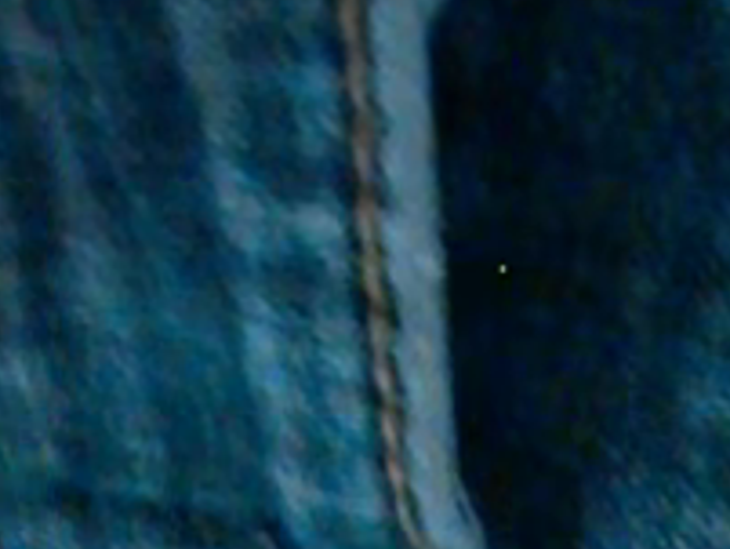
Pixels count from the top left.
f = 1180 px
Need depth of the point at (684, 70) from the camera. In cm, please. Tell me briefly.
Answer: The camera is separated from the point at (684, 70) by 6.3cm.
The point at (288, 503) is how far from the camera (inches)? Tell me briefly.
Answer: The depth of the point at (288, 503) is 3.0in.
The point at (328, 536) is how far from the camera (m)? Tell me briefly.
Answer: The camera is separated from the point at (328, 536) by 0.076m.
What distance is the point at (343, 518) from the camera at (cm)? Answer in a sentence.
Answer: In camera coordinates, the point at (343, 518) has a depth of 7.4cm.
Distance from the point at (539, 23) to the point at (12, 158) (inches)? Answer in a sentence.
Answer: In the real scene, the point at (12, 158) and the point at (539, 23) are separated by 1.3in, point to point.
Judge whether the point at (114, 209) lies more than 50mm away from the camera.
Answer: Yes.
